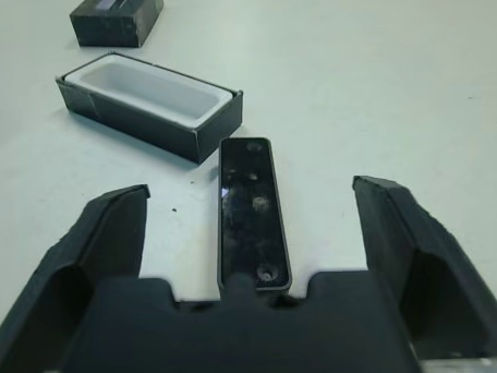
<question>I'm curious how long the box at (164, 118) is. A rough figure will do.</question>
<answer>approx. 11 centimeters</answer>
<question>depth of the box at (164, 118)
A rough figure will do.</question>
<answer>approx. 17 centimeters</answer>
